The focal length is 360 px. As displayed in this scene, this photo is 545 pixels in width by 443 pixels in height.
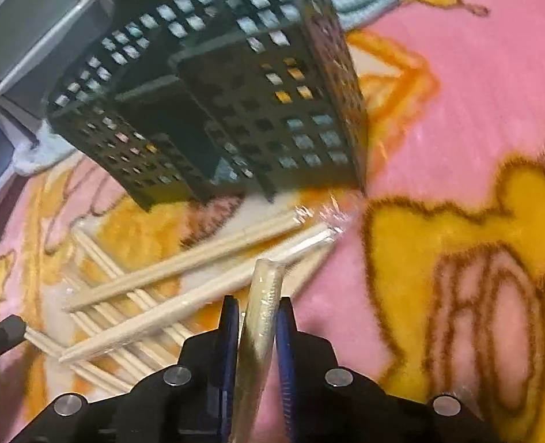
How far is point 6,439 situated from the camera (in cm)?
20.1

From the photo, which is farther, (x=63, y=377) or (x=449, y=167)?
(x=63, y=377)

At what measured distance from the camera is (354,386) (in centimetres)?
7.5

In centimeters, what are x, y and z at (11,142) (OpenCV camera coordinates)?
(-64.3, -19.7, 68.5)

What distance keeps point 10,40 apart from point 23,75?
94mm

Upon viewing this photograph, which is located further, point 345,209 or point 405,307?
point 345,209

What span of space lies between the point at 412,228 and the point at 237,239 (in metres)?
0.097

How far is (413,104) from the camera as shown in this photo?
20.9 cm

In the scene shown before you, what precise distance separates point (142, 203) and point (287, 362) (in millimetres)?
208

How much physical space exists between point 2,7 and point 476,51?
77.7cm

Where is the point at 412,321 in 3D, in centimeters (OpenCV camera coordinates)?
(6.3, 4.4, 14.6)

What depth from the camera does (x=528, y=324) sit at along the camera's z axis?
0.120 m

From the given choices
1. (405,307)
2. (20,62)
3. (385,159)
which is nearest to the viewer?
(405,307)

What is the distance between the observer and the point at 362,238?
178mm

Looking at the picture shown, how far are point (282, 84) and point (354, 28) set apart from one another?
0.199 m

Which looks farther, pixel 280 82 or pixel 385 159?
pixel 385 159

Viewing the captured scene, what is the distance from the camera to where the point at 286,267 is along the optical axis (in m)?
0.182

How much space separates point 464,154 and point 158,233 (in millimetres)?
208

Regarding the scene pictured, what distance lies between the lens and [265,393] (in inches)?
6.10

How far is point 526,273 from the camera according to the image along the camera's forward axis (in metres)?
0.131

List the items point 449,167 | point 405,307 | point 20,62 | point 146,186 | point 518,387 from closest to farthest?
point 518,387
point 405,307
point 449,167
point 146,186
point 20,62

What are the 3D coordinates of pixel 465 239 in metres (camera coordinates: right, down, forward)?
(0.094, 0.009, 0.153)

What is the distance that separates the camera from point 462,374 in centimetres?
12.3
